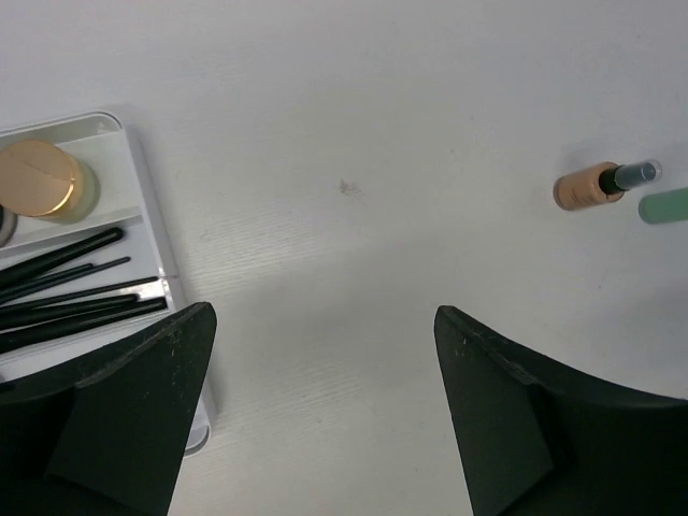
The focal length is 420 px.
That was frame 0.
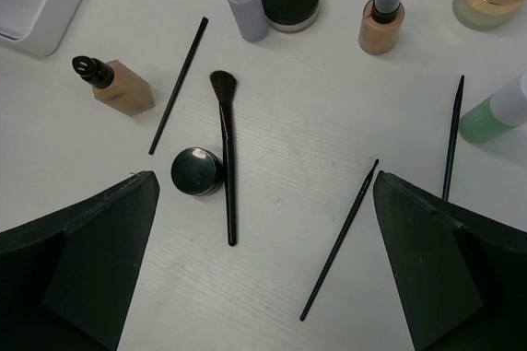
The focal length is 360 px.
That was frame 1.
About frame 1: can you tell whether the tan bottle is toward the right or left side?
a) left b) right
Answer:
a
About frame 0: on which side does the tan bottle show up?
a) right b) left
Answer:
a
